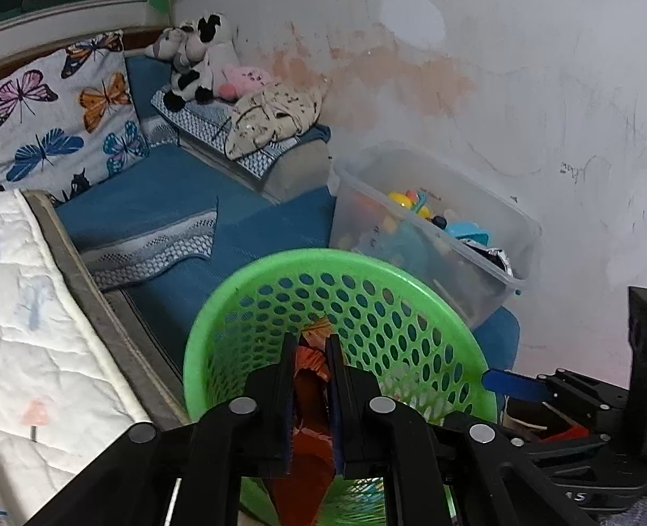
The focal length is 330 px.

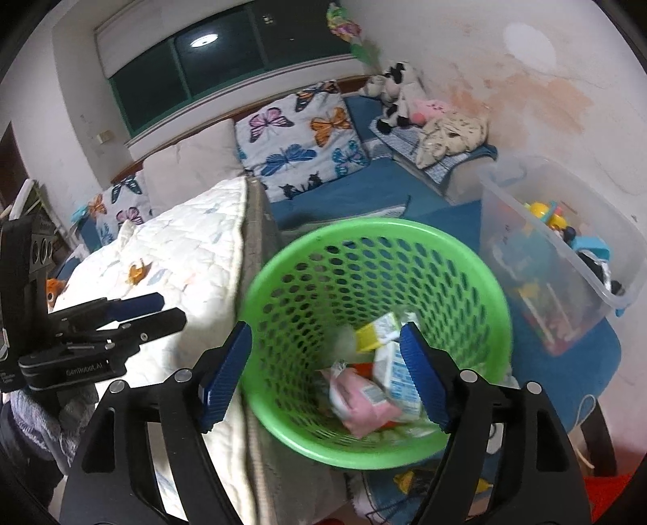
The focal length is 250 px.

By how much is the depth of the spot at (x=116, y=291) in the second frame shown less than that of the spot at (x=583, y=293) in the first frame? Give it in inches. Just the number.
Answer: 11.8
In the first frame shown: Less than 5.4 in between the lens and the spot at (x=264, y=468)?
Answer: yes
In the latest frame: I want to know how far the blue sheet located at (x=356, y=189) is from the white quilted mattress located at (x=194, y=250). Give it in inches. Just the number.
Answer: 30.7
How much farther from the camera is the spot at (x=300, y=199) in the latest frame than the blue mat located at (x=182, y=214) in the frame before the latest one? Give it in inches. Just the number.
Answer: 11.0
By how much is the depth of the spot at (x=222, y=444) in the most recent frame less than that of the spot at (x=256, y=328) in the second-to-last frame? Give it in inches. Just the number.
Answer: 7.0
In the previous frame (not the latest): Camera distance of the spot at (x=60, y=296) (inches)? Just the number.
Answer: 8.5
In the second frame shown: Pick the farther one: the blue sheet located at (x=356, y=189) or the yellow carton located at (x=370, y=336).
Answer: blue sheet
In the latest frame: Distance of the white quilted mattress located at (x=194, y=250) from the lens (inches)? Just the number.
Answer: 14.9
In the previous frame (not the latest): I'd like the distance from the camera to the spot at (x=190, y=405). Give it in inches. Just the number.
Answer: 7.2
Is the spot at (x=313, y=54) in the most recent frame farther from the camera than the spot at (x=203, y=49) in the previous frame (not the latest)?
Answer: yes
